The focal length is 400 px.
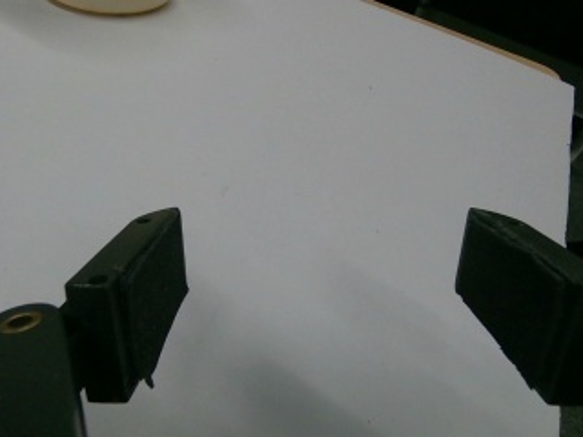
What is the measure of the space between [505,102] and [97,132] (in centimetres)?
28.6

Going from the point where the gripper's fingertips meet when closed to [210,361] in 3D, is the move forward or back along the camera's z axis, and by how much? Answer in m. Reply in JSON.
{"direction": "forward", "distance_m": 0.018}

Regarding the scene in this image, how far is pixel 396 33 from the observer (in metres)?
0.361

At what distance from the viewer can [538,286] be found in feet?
0.243

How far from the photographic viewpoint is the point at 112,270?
0.069 metres

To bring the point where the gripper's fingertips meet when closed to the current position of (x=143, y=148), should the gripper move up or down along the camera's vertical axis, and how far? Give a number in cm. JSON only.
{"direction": "up", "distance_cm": 4.1}

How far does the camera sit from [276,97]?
9.74 inches

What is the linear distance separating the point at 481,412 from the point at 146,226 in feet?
0.417

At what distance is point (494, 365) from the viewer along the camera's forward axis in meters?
0.150

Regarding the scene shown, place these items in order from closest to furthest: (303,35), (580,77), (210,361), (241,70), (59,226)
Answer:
(210,361) < (59,226) < (241,70) < (303,35) < (580,77)

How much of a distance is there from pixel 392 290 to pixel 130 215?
113 mm

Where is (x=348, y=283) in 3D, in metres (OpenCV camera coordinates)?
(0.023, 0.026, 0.162)

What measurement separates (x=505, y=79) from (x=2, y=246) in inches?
14.51

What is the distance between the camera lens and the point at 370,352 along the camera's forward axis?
14.3 centimetres

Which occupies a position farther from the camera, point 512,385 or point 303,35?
point 303,35

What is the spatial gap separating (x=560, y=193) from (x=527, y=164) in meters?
0.026

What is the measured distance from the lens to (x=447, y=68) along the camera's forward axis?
32.8cm

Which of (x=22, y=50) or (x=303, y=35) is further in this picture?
(x=303, y=35)

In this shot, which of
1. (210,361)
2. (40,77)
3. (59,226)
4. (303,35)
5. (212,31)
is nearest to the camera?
(210,361)

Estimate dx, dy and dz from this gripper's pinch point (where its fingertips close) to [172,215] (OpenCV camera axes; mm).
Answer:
(-36, -7, -19)

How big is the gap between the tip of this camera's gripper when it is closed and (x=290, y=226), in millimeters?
64

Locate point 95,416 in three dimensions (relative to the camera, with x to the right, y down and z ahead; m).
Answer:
(-0.057, 0.057, 0.114)

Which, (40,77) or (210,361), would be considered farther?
(40,77)

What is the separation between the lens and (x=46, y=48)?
0.239 metres

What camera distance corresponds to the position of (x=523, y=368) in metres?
0.078

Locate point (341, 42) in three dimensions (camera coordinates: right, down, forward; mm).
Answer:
(41, -144, 323)

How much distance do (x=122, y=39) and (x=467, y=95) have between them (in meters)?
0.250
